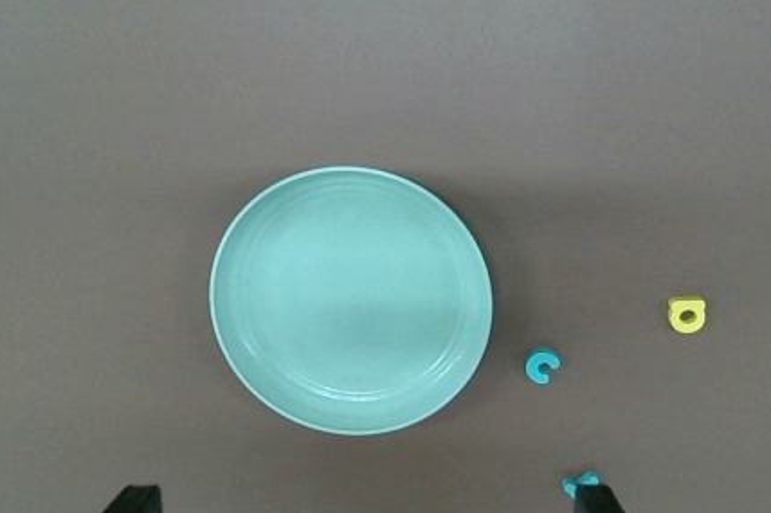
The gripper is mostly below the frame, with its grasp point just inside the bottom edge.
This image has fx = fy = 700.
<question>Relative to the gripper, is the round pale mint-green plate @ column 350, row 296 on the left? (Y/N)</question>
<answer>Y.</answer>
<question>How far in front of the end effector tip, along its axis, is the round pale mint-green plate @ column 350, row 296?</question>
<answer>344 mm.</answer>
